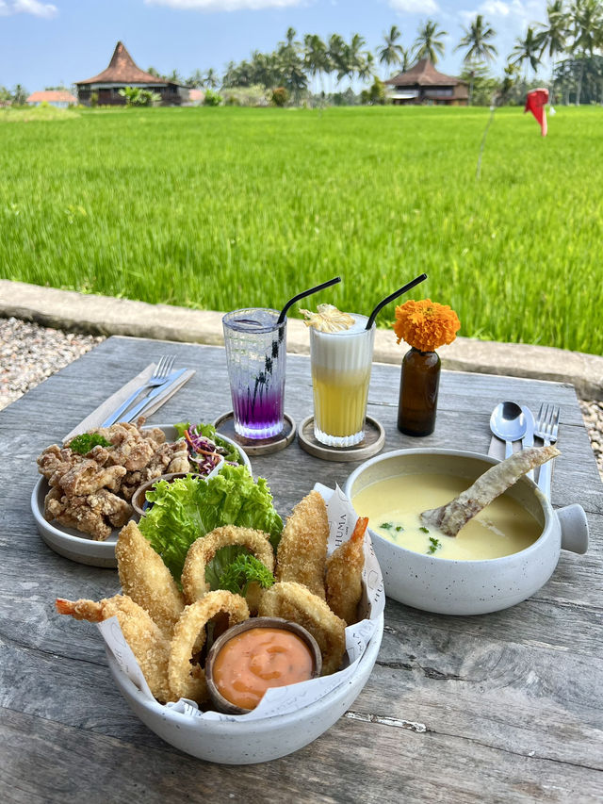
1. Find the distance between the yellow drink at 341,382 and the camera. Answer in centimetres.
93.1
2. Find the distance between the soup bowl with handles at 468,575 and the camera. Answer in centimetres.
67.5
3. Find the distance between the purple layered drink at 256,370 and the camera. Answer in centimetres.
94.2
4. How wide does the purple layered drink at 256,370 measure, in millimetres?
58
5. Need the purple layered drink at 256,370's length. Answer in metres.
0.133
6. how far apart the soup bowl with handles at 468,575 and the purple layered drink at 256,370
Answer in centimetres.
35.1
